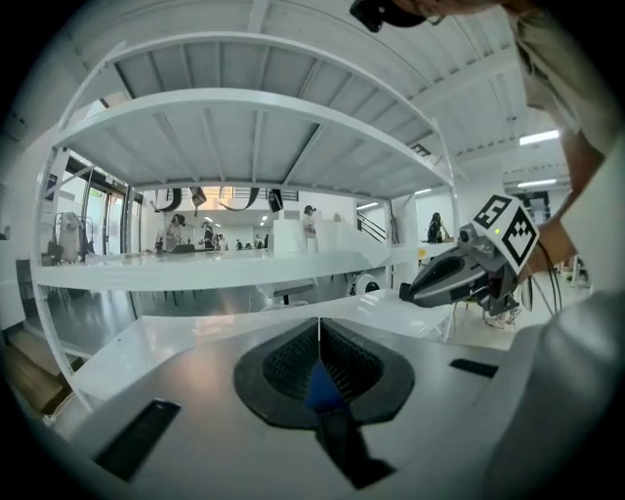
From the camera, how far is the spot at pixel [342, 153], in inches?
22.4 in.
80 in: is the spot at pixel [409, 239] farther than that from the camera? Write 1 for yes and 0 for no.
0
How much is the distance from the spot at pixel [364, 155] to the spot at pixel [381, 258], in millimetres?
475 mm.
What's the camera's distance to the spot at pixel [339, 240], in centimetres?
45.2 cm.
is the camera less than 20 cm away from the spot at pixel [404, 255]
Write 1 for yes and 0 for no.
0
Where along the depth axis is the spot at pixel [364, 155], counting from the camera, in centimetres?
57.1 cm.
